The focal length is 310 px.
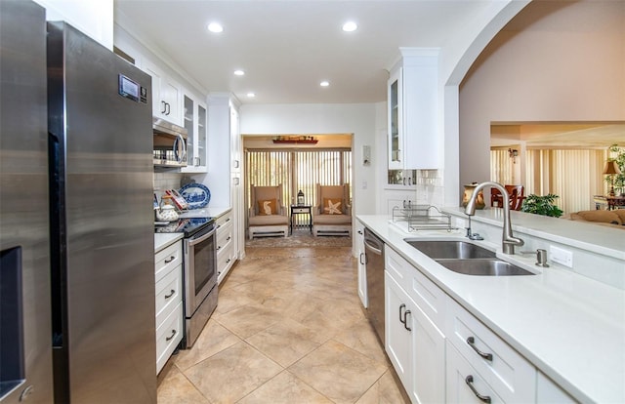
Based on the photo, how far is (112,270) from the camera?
41.0 inches

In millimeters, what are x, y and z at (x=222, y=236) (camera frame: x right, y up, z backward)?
(-1049, -403, -3617)

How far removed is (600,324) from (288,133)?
4.53 m

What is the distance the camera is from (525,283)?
1.18 metres

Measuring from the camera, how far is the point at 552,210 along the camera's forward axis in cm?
332

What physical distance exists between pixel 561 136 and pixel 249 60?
7.09 m

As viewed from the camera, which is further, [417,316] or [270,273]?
[270,273]

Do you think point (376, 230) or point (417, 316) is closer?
point (417, 316)

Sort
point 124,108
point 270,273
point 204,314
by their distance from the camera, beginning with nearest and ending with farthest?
point 124,108 < point 204,314 < point 270,273

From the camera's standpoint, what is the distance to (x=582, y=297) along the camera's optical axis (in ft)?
3.41

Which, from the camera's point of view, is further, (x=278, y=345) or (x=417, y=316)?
(x=278, y=345)

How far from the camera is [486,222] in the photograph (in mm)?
1958

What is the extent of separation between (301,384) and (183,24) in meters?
2.66

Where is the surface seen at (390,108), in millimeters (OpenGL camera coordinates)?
(804, 965, -3225)

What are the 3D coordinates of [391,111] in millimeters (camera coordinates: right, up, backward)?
(809, 930, -3207)

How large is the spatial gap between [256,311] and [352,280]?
1357 mm

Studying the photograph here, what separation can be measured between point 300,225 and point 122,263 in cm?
695

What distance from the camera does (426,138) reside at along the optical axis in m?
2.85

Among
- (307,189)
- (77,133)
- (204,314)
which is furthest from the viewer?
(307,189)

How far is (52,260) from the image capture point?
844 mm

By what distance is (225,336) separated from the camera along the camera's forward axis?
252cm

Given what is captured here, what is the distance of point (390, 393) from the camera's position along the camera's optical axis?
1.82m

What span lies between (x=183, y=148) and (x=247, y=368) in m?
1.93
